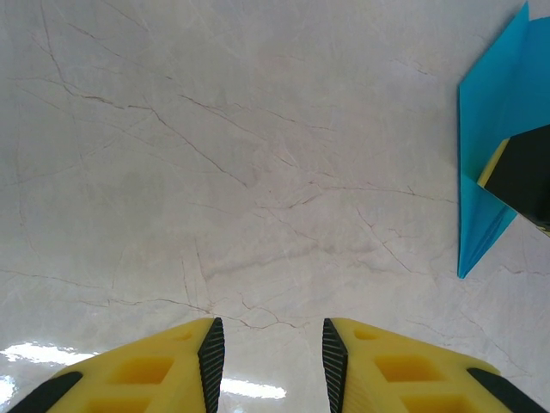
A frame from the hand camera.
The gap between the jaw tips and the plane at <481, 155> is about 23 cm.
